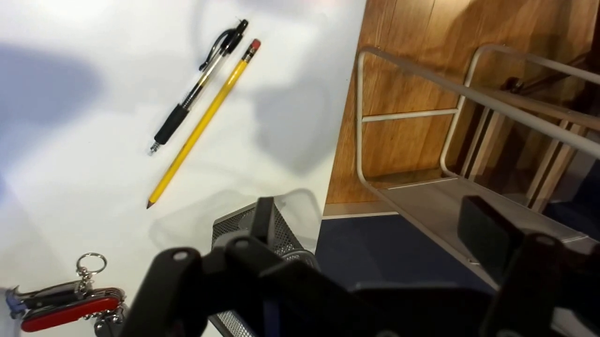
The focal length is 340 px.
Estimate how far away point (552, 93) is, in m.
1.44
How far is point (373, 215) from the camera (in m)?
1.37
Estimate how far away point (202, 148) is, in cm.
32.5
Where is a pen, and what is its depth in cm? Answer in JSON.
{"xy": [232, 34], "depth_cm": 28.3}
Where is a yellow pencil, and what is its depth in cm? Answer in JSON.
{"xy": [253, 48], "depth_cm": 29.2}
